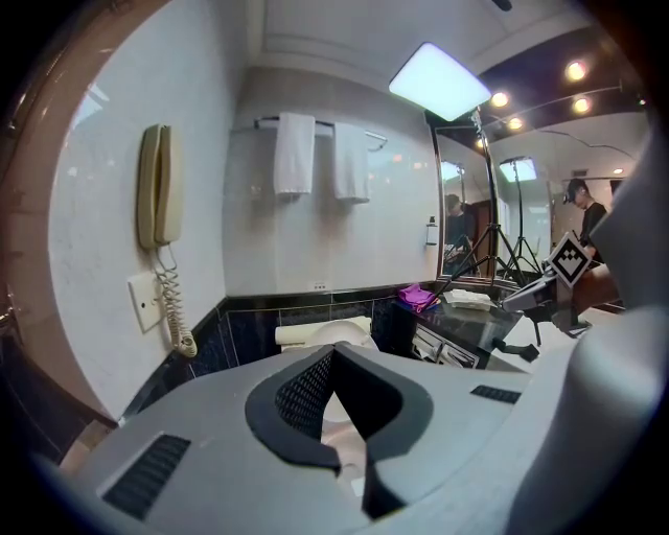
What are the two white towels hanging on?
The two white towels are hanging on a metal rail on the wall.
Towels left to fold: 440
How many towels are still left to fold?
There are 440 towels left to fold.
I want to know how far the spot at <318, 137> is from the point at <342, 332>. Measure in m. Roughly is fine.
approximately 0.83 meters
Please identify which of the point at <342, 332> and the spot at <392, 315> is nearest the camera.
the point at <342, 332>
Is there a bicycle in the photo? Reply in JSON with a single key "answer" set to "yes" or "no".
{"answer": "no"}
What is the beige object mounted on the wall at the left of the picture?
It is a corded wall telephone.
